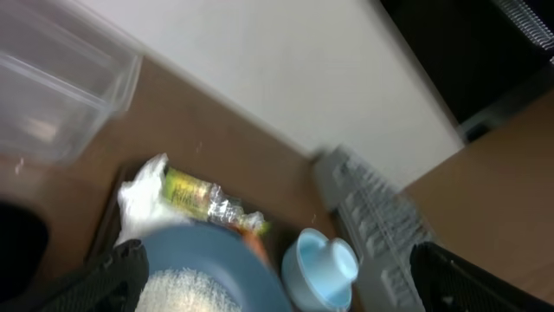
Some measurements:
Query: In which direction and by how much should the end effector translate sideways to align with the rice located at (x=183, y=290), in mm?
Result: 96 mm to the left, roughly.
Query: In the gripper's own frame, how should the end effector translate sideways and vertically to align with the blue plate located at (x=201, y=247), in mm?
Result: The gripper should go 86 mm to the left and 154 mm down.
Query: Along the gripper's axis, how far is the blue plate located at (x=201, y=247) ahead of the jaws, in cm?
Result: About 16.3 cm along the axis.
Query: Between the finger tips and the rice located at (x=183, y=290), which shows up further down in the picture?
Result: In the picture, the rice located at (x=183, y=290) appears further down.
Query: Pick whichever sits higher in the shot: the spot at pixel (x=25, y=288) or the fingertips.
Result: The fingertips are higher in the shot.
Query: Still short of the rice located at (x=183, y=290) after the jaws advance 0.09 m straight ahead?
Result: Yes
